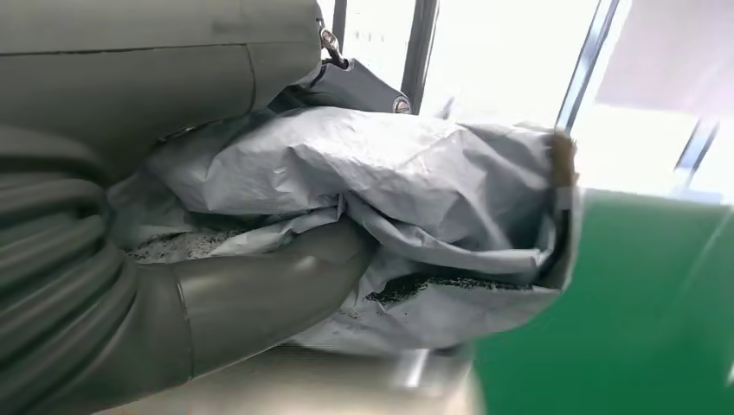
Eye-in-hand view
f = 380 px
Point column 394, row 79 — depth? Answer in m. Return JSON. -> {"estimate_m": 2.47}
